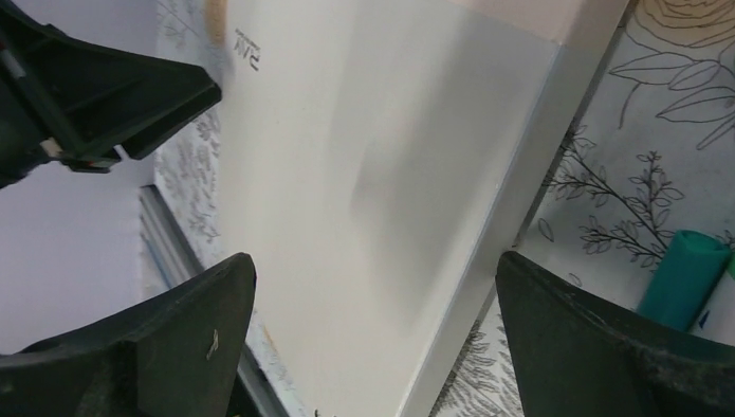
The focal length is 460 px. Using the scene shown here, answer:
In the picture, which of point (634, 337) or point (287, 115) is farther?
point (287, 115)

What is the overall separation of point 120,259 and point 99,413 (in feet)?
1.989

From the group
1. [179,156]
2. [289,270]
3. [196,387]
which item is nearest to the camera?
[196,387]

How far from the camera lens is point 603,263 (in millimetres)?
135

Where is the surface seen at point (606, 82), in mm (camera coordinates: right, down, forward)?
(66, -35, 125)

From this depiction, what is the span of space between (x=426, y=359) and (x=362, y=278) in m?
0.047

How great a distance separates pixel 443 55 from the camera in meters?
0.149

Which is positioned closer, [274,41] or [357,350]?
[357,350]

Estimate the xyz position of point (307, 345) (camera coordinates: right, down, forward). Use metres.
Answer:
(-0.035, 0.079, 0.264)

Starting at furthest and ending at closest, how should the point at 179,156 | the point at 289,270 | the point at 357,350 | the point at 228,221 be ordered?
the point at 179,156
the point at 228,221
the point at 289,270
the point at 357,350

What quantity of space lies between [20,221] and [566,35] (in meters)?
0.569

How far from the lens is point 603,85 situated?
0.411ft

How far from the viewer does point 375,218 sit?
192 mm

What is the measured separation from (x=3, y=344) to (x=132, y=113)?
494 mm

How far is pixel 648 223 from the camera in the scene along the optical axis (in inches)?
4.84

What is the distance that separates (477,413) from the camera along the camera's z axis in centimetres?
18.7

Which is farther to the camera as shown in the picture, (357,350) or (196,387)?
(357,350)

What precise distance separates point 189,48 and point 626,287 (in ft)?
1.117

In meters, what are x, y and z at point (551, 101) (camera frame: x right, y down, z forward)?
(0.051, -0.029, 0.124)

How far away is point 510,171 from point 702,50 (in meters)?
0.054

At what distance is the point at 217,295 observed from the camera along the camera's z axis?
0.115 meters

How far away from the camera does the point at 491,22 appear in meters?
0.132

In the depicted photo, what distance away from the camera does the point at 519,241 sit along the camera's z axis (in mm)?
156
